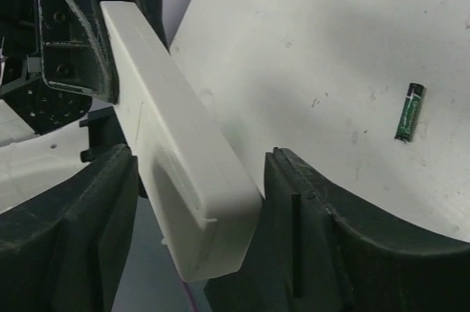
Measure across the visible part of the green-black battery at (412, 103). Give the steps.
Actual size ≈ 4.2 cm
Endpoints: (402, 140), (418, 84)
Apparent size = √((418 - 402)² + (140 - 84)²) = 58 px
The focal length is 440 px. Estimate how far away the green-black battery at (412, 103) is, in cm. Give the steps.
Distance = focal length × actual size / apparent size = 440 × 4.2 / 58 = 31.9 cm
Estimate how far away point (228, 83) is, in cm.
55.0
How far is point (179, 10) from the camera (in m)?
0.73
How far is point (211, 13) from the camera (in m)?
0.64
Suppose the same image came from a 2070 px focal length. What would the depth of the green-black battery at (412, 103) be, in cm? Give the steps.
Distance = focal length × actual size / apparent size = 2070 × 4.2 / 58 = 149.9 cm
